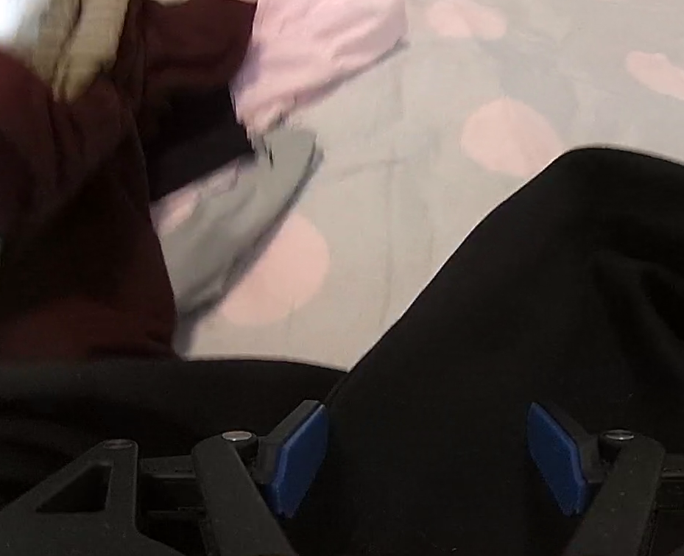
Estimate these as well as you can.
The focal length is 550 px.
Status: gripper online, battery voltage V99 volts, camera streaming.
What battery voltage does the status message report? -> The battery voltage is V99 volts.
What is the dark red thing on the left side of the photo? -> It is a piece of crumpled dark red cloth, possibly clothing.
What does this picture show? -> A gripper with two blue-padded fingers is in front of someone's legs in black trousers, with a pale polka-dot sheet and some crumpled clothes or cloth beyond.
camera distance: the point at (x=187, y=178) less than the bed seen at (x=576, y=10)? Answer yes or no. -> yes
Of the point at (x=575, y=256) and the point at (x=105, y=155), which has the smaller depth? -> point at (x=575, y=256)
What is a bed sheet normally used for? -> Covering a mattress
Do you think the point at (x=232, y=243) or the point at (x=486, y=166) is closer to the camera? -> point at (x=232, y=243)
